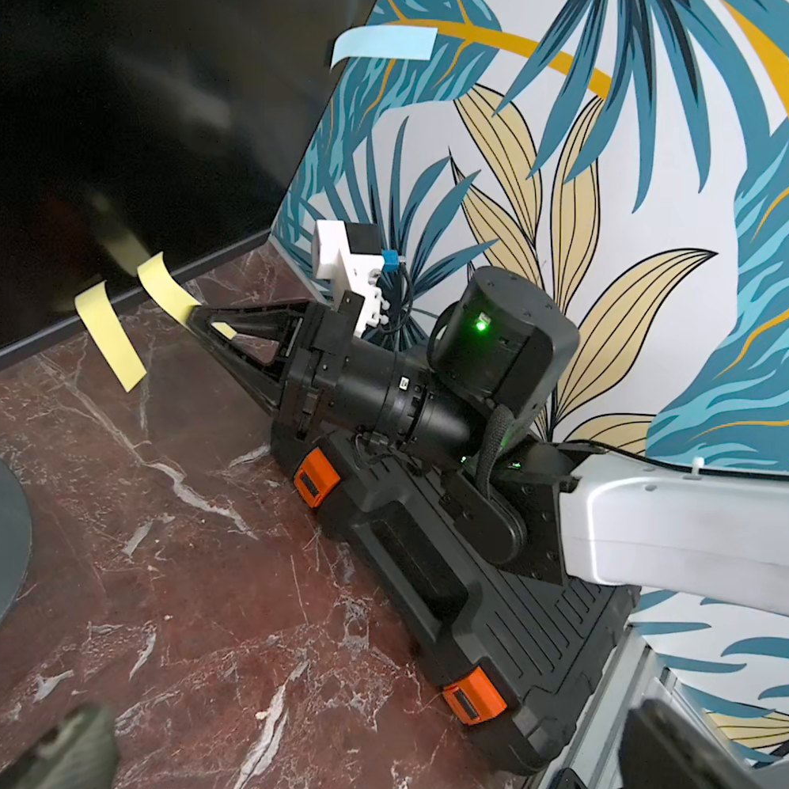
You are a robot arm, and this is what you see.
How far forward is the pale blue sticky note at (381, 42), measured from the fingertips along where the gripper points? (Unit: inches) around 13.3 in
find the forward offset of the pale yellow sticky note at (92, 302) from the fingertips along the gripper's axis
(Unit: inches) around 9.6 in
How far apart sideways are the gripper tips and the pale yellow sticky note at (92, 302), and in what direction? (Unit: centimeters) 16.0 cm to the left
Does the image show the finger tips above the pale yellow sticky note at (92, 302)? no
